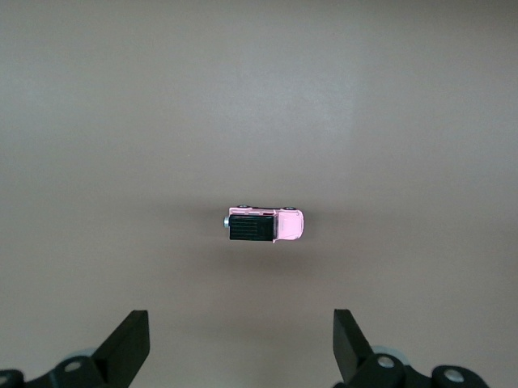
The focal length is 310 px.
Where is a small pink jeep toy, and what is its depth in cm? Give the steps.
Position in the image: (256, 224)
Edge pixels: (224, 222), (302, 225)
Size in the image = √((302 - 224)² + (225 - 222)²) = 78 px
Physical size ≈ 12.9 cm
Distance from the camera = focal length · physical size / size in the image = 310 · 12.9 / 78 = 51.3 cm
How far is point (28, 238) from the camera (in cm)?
57.6
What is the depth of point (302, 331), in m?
0.578
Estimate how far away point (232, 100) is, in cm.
52.1
